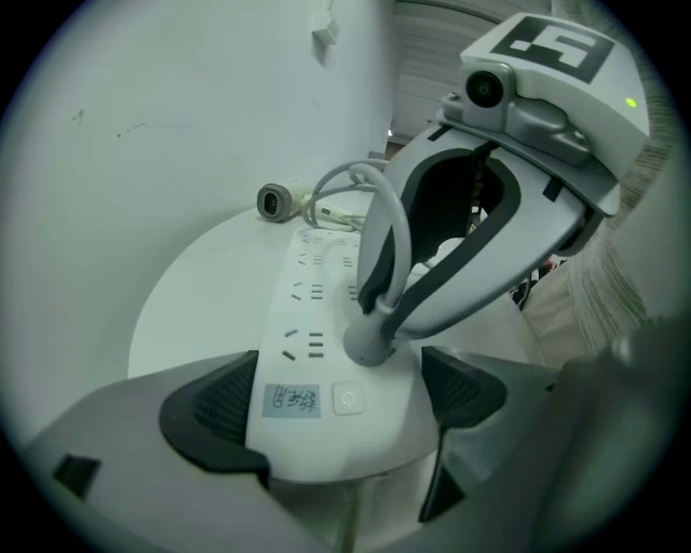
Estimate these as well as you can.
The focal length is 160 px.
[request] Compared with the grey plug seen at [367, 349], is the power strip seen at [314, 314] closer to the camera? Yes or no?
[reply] no
